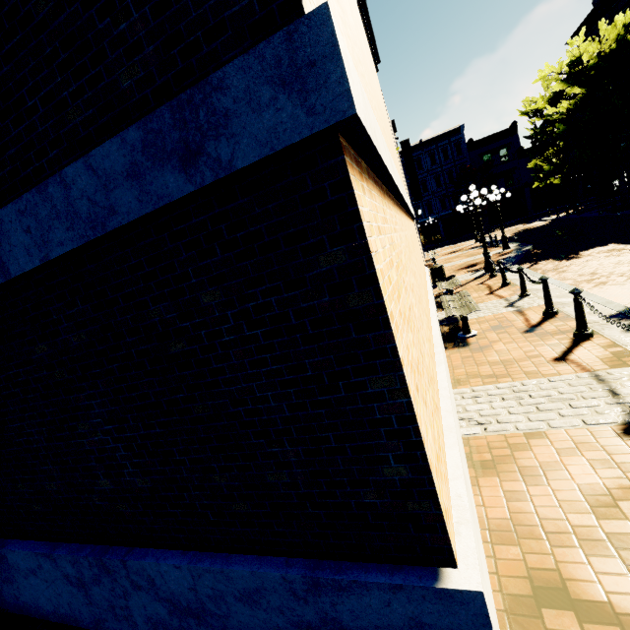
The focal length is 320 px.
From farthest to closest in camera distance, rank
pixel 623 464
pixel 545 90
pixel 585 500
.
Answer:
pixel 545 90
pixel 623 464
pixel 585 500

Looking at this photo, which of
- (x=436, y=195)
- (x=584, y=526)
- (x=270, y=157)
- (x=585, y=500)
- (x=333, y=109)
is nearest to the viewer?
(x=333, y=109)

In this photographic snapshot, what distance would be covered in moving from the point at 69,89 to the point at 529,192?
49111mm

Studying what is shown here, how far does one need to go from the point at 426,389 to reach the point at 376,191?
148cm

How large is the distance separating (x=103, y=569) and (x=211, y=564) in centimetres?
119

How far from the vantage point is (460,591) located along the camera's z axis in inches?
62.9

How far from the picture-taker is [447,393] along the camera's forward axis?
3.44 m

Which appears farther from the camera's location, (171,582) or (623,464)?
(623,464)

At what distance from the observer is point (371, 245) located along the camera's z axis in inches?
57.8

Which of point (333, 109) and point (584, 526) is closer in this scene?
point (333, 109)

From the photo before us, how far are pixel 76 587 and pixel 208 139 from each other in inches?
156

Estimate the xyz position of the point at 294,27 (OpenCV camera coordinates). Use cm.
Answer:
(-8, -109, 119)

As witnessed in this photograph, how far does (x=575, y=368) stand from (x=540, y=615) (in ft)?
12.2

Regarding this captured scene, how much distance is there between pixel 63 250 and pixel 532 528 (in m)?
4.04

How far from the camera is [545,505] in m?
2.81

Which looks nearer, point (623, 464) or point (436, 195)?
point (623, 464)

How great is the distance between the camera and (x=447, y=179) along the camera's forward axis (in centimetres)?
4244

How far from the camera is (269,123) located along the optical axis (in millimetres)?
1307

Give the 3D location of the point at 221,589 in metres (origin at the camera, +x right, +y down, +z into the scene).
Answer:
(-0.65, 1.92, 2.20)

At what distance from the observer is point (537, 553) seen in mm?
2459

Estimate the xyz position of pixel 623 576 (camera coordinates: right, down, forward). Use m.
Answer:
(2.12, 1.79, 2.16)

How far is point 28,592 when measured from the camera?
10.6 ft

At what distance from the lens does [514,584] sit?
7.57 feet
